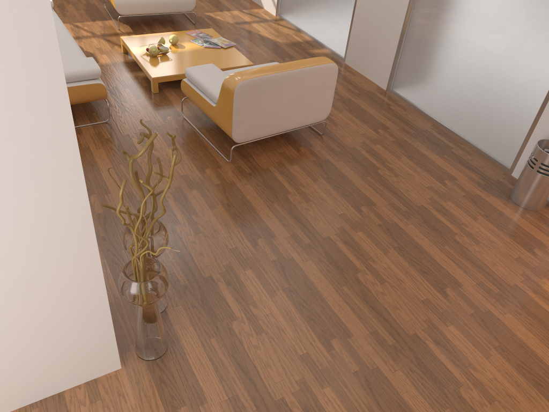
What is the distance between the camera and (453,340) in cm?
246

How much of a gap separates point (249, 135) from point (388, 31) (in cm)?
204

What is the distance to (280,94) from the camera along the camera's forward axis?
3.35m

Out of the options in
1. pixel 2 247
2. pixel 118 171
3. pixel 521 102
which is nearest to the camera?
pixel 2 247

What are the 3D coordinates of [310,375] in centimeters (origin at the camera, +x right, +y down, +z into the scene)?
(17, 79, 222)

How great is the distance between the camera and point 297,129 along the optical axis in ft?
12.1

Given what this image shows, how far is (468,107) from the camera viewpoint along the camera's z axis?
3.96 meters

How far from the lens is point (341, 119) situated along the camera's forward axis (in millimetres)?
4195

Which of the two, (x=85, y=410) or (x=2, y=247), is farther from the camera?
(x=85, y=410)

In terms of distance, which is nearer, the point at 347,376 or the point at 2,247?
the point at 2,247

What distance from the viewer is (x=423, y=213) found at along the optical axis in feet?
10.7

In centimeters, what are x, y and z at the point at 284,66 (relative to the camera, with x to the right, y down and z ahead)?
(7, -98, 332)

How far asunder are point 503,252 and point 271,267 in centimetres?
150

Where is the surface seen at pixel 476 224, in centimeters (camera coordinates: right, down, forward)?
(137, 13, 322)

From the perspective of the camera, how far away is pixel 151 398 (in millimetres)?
2065

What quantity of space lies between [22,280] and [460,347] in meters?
2.03

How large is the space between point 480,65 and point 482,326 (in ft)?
7.24

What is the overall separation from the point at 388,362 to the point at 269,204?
1301mm

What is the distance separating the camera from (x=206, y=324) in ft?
7.83

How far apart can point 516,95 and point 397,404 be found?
256 centimetres

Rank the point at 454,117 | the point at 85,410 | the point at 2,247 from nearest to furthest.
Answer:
the point at 2,247 < the point at 85,410 < the point at 454,117

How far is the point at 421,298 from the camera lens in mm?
2659

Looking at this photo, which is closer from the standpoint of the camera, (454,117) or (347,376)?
(347,376)
